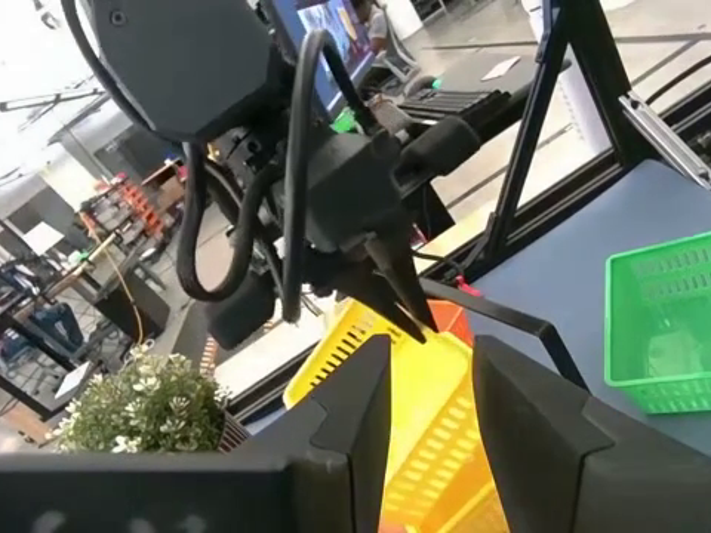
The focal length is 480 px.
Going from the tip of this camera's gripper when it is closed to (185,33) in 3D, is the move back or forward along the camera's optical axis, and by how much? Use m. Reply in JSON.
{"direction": "forward", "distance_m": 0.077}

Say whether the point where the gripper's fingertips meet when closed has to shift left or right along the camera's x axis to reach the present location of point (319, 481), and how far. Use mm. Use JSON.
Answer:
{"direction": "left", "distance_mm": 21}

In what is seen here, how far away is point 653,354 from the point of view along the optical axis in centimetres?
39.2

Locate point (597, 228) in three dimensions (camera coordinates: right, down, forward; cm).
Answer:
(29.1, -4.5, 55.6)

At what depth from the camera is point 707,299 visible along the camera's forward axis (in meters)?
0.40

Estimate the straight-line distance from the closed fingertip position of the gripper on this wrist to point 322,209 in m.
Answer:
0.12

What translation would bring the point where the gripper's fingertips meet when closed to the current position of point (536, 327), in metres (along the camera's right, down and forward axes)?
(0.079, 0.013, 0.141)

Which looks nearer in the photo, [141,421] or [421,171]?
[421,171]

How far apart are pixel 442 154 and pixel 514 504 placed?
0.22 metres

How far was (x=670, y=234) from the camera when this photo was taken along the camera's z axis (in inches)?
18.94

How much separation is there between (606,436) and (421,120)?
3.303 feet

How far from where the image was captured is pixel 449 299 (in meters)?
0.32

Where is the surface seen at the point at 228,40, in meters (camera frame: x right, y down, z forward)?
(-0.049, -0.087, 0.189)

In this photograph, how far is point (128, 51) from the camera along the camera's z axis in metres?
0.18

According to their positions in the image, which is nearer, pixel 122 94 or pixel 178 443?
pixel 122 94

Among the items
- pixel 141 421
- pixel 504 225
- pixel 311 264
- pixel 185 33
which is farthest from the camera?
pixel 504 225

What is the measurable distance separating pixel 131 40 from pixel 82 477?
18.9 centimetres

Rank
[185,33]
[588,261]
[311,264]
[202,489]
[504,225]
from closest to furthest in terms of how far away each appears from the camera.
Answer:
[202,489]
[185,33]
[311,264]
[588,261]
[504,225]

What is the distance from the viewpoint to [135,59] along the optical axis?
0.18 meters

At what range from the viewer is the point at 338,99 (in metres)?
0.88

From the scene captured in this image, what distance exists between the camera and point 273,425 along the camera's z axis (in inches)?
2.52

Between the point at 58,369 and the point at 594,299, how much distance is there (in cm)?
424.7

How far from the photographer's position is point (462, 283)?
623 mm

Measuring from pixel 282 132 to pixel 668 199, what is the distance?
0.48m

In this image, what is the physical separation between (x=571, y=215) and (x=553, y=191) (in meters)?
0.06

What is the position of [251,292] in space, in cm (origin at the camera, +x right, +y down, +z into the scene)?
(-5.4, 1.4, 25.4)
